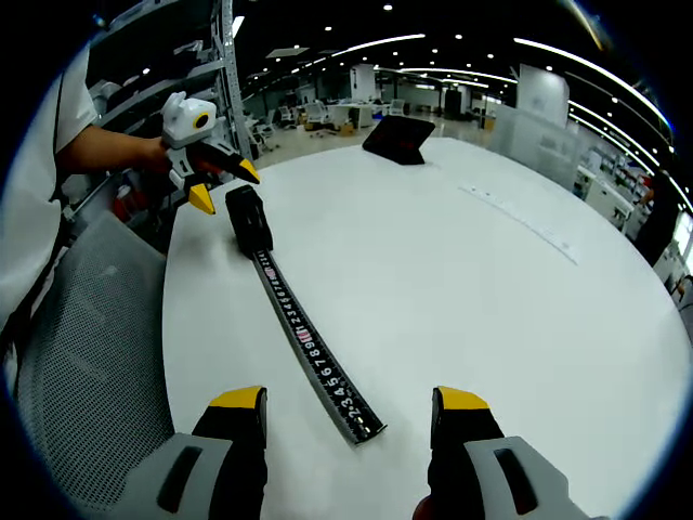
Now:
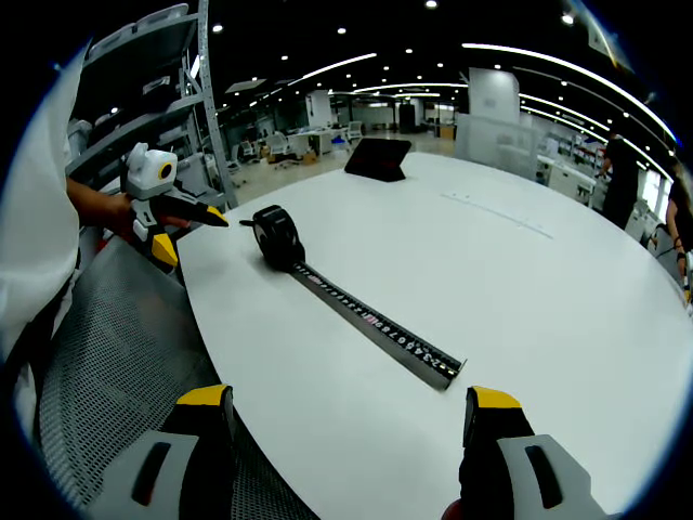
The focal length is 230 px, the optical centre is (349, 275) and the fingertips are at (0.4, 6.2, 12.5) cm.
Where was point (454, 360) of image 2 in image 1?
[375, 417]
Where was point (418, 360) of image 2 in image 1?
[334, 404]
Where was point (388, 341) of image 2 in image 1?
[311, 369]
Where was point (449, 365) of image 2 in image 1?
[369, 421]
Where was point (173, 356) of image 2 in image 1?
[135, 333]
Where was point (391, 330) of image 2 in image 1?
[320, 356]
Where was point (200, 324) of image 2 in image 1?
[165, 303]
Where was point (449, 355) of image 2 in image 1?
[372, 410]
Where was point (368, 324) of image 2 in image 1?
[298, 342]
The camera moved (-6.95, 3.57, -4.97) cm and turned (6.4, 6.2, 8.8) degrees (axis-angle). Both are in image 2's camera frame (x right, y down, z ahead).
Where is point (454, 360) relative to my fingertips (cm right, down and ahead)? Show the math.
Same point in image 1: (375, 417)
Lens distortion: too large to triangulate
Estimated depth ≈ 17.5 cm
Right of the camera ≈ 9.1 cm
Down from the camera ≈ 7.4 cm
Offset = (right, down, depth) − fingertips = (9.1, 7.4, 17.5) − (0.4, 6.2, 12.5) = (8.7, 1.2, 5.0) cm
Between the fingers? no
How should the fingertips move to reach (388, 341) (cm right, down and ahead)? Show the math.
Same point in image 1: (311, 369)
Lens distortion: small
With the camera's turn undone = (311, 369) rotated by (-6.4, -6.2, -8.8) degrees = (300, 410)
Shift in x = 300 − 388 = -88 px
Pixels from centre = 300 − 349 = -49 px
Depth = (focal length × move right − pixels from centre × move ahead) ÷ shift = (230 × (-6.95) − (-49) × (-4.97)) ÷ (-88) = (-1598.5 − 243.53) ÷ (-88) = -1842.03 ÷ (-88) = 20.9 cm
Right of the camera ≈ 3.6 cm
Down from the camera ≈ 6.3 cm
Offset = (right, down, depth) − fingertips = (3.6, 6.3, 20.9) − (0.4, 6.2, 12.5) = (3.2, 0.1, 8.4) cm
Between the fingers? no
